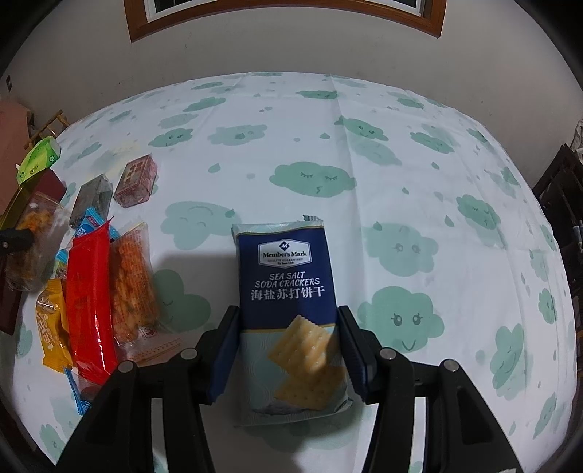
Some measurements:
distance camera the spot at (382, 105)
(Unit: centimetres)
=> 27.6 cm
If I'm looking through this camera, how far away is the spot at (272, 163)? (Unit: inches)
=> 7.5 in
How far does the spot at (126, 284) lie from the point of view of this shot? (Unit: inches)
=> 4.6 in
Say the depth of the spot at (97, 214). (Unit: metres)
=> 0.142 m
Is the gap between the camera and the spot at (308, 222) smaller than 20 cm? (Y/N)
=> Y
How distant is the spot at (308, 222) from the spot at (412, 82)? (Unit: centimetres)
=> 115.3 cm
